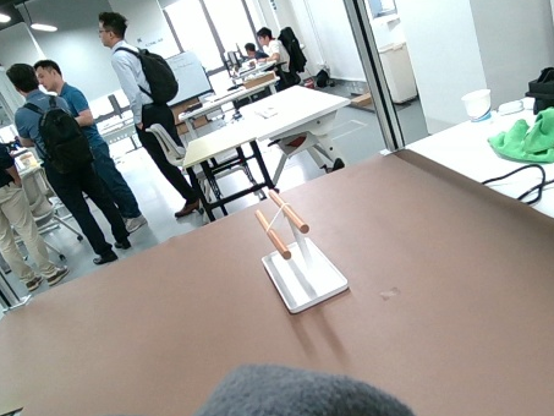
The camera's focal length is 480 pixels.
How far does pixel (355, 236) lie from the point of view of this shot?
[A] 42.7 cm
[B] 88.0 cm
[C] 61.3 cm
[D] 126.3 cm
B

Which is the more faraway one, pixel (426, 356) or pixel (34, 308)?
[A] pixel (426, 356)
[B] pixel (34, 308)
B

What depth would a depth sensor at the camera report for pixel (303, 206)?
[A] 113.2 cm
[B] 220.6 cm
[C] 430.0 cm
A

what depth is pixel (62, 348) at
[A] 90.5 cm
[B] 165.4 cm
A

